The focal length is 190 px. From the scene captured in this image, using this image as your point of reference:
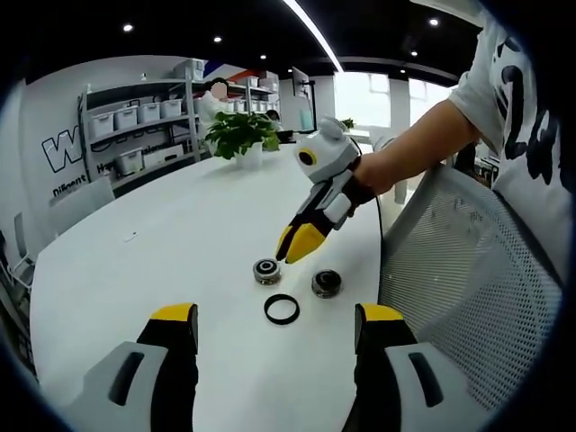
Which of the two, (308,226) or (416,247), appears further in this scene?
(416,247)

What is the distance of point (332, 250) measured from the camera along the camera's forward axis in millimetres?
336

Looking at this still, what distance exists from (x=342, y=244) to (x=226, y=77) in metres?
4.360

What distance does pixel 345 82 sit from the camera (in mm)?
4314

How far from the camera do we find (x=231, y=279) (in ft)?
0.934

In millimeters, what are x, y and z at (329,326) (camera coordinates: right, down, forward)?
(57, 132, 205)

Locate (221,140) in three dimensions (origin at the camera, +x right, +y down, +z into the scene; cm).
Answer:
(-29.6, -37.4, 82.2)

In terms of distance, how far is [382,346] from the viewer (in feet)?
0.198

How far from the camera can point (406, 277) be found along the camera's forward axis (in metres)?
0.243

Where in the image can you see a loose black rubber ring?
(283, 310)

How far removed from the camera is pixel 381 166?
9.26 inches

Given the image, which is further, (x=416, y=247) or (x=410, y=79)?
(x=410, y=79)

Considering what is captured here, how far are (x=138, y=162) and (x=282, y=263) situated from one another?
93.65 inches

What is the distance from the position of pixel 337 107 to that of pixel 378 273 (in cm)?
578.2

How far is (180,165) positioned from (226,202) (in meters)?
2.620

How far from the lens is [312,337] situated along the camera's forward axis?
0.632ft

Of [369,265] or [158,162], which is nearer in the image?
[369,265]

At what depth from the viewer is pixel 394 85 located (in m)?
3.739
